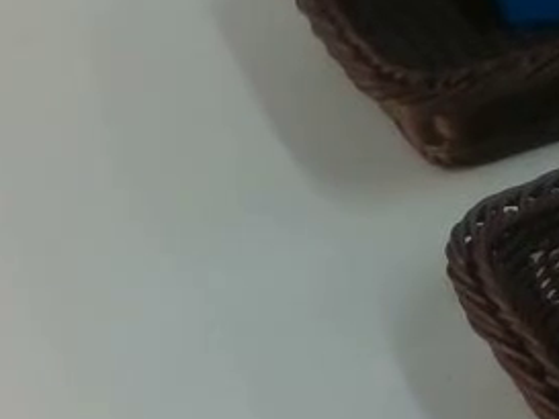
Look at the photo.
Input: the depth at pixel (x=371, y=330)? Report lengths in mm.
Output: Pixel (x=371, y=330) sits about 519 mm away.
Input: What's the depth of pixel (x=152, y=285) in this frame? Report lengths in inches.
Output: It's roughly 21.8 in from the lens.
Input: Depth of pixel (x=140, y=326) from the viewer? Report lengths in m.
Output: About 0.537 m from the camera.
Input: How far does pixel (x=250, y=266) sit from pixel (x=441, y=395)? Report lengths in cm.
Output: About 11.1 cm.
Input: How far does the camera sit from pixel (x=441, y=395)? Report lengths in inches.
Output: Looks like 19.3 in.
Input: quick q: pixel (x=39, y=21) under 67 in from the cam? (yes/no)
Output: yes
